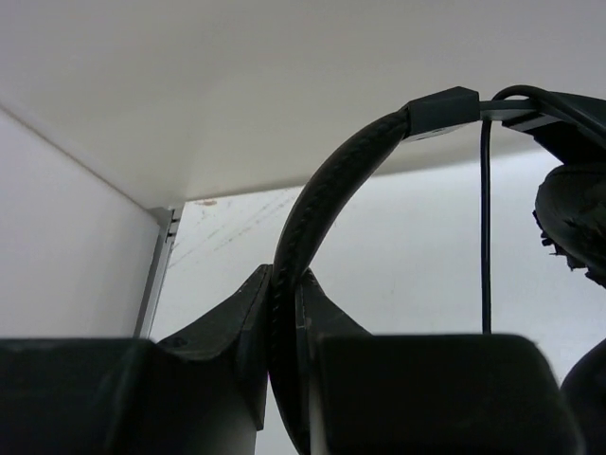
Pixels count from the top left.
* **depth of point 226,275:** 56.6 cm
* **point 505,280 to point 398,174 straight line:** 19.9 cm
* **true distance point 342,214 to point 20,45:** 42.6 cm
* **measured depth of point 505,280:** 41.3 cm
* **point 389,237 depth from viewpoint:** 48.9 cm
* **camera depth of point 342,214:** 53.2 cm
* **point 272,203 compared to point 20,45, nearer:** Point 20,45
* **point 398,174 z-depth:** 52.5 cm
